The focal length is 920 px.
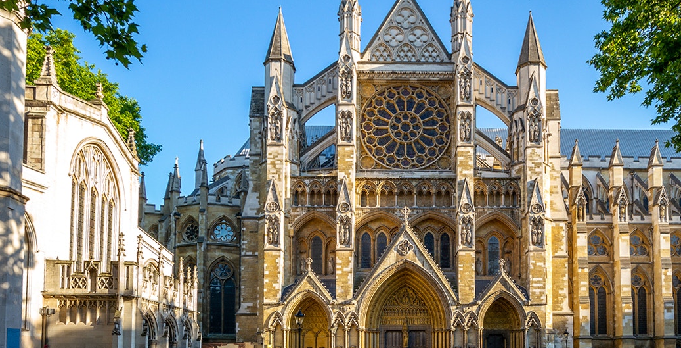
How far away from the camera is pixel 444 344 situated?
1916 inches

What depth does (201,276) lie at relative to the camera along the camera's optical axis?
184 ft

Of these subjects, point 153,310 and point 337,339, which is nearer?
point 153,310

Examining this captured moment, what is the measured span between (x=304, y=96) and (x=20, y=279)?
99.5 ft

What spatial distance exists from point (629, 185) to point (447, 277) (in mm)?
22701

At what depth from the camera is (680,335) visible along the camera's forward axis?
2441 inches

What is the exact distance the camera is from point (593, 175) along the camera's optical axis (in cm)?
6698

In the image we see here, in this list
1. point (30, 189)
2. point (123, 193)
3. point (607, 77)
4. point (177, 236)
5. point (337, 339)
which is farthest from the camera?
point (177, 236)

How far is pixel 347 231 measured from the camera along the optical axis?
48.9 m

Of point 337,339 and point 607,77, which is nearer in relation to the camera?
point 607,77

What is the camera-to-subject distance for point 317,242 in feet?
169

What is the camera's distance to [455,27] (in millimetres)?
52312

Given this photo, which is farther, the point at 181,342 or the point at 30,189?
the point at 181,342

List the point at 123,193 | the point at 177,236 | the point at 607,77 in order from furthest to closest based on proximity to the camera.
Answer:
the point at 177,236
the point at 123,193
the point at 607,77

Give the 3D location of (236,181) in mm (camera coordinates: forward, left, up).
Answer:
(62980, 6987, -519)

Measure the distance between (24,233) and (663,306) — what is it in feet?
147

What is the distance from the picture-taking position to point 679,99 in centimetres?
1970

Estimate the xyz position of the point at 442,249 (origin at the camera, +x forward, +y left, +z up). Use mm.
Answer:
(51242, -5696, -4225)

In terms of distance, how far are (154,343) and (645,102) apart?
61.9ft

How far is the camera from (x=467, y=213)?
4870 centimetres

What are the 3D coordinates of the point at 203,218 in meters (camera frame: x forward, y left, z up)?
(57.30, 8.34, -2.68)

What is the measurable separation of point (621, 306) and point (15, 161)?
44216mm

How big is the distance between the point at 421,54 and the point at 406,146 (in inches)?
213
